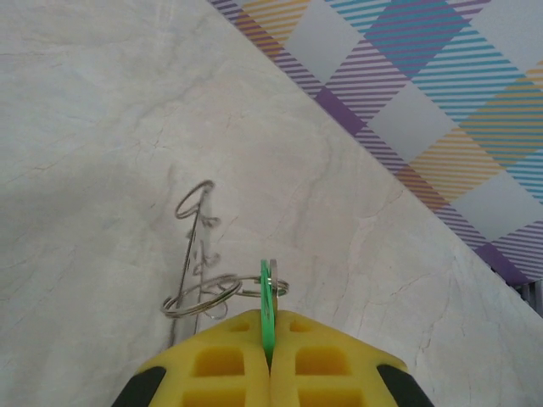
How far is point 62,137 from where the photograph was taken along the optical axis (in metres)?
0.248

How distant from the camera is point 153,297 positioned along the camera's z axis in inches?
8.72

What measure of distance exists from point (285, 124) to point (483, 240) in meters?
0.366

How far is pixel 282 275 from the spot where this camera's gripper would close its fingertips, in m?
0.189

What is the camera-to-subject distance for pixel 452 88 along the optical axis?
42.8 centimetres

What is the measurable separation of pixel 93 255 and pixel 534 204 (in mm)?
532

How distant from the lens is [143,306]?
0.216 meters

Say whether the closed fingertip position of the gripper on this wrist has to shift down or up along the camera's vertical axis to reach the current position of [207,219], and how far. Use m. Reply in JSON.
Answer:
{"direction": "up", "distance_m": 0.023}

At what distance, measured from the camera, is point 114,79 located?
0.300 metres

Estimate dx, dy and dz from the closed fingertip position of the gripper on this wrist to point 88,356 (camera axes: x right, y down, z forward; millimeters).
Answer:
(-102, 52, 95)

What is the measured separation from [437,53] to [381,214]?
220 mm

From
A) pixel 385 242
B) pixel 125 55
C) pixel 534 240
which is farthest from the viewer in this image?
pixel 534 240

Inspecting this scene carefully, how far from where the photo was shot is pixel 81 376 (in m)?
0.182

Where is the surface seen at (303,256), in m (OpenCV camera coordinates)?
(0.033, 0.047, 0.300)

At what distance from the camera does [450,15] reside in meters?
0.390

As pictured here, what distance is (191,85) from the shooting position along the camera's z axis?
347 mm

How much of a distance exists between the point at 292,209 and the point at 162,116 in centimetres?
14.9

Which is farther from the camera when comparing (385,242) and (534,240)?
(534,240)

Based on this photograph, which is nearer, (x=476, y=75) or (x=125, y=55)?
(x=125, y=55)

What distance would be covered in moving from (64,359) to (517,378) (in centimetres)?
42.9

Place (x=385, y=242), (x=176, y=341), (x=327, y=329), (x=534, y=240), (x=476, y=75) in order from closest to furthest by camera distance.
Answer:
(x=327, y=329) < (x=176, y=341) < (x=385, y=242) < (x=476, y=75) < (x=534, y=240)

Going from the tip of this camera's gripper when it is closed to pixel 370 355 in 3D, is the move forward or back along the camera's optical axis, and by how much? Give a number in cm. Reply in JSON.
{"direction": "back", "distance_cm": 2.7}

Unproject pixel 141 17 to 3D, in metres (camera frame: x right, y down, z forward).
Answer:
(-0.138, -0.206, 0.363)

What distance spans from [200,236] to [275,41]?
38.3 centimetres

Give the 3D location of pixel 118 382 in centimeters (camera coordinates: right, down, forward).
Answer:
(-8.5, 10.2, 18.9)

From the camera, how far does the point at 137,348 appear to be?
0.661 ft
